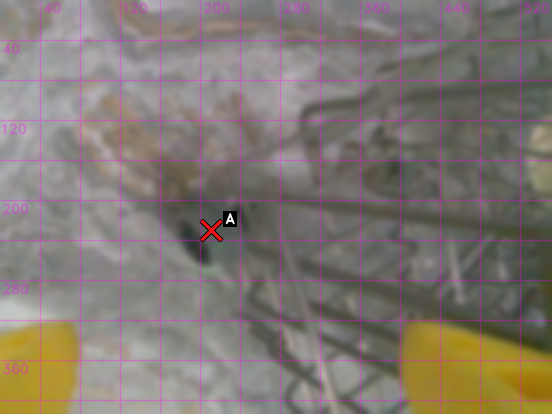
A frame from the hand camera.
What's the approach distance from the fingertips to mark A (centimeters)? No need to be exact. around 8 cm
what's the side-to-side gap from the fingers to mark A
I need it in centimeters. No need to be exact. 1 cm left
